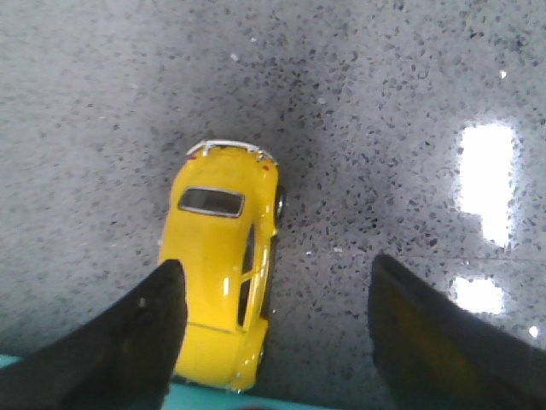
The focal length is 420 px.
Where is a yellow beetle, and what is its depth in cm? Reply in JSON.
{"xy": [228, 196], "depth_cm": 15.6}
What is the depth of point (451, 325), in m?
0.079
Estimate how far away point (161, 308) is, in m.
0.082
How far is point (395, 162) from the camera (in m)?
0.175
